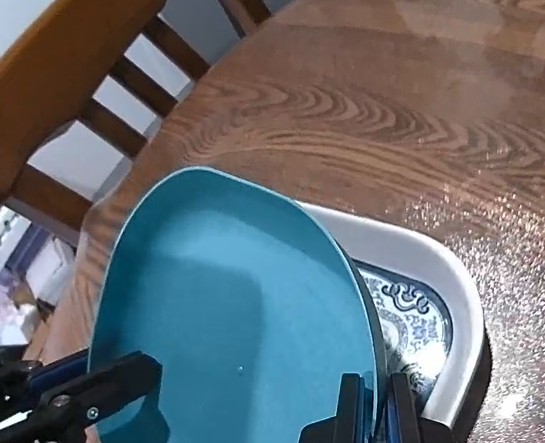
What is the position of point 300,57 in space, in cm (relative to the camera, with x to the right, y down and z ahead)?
(1.7, -12.6, 31.8)

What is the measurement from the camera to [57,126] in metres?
0.343

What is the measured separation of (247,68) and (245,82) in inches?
0.78

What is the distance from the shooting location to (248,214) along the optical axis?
0.522 feet

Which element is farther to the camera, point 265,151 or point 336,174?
point 265,151

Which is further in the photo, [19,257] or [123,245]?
[19,257]

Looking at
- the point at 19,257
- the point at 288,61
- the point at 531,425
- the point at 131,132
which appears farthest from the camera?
the point at 19,257

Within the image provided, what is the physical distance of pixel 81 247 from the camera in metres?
0.311

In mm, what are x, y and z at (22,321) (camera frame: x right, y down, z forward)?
(-852, 292, 1250)

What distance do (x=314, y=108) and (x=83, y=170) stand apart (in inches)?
62.62

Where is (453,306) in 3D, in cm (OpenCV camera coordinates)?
(6.5, 3.1, 14.5)

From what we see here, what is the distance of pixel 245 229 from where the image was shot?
0.163m

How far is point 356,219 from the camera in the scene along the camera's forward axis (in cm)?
17.4

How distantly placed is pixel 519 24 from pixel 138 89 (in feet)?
1.175

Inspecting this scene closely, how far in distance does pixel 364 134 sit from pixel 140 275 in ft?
0.471

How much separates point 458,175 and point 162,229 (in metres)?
0.141

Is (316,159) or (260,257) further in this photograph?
(316,159)

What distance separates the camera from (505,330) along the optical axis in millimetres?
149

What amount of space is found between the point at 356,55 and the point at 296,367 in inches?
9.08

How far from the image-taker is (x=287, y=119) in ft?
0.915

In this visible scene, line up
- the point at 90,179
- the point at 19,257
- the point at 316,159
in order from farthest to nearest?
the point at 90,179, the point at 19,257, the point at 316,159

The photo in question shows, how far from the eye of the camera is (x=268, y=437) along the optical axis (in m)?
0.138

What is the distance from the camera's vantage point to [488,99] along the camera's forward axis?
21.8 centimetres
